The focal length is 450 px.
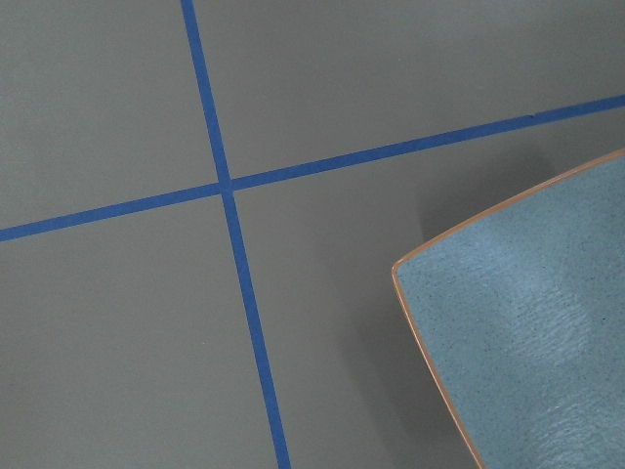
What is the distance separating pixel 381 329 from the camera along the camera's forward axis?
381mm

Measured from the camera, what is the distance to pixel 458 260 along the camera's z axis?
0.327m

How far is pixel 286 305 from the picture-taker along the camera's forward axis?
382 millimetres

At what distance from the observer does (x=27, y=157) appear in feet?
1.268

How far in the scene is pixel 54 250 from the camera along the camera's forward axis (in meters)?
0.383

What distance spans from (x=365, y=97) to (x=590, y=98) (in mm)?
195

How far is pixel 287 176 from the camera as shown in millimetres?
387

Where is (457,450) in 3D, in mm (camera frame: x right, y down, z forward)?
(121, 179, 377)

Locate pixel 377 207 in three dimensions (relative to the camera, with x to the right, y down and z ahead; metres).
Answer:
(0.055, -0.025, 0.386)

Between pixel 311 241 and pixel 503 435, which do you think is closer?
pixel 503 435

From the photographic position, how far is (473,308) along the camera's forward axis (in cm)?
32.6

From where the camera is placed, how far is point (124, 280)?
382mm

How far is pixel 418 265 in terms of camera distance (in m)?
0.320

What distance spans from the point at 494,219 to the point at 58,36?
393 millimetres

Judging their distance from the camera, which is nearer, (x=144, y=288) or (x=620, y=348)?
(x=620, y=348)

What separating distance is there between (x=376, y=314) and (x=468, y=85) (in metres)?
0.212

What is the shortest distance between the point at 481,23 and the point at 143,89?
29.9 cm

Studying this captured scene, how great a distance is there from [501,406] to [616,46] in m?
0.324

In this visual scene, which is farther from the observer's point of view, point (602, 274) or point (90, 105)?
point (90, 105)

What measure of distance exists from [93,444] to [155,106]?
289mm

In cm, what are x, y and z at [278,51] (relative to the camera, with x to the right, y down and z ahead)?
(-2.9, -16.0, 39.2)
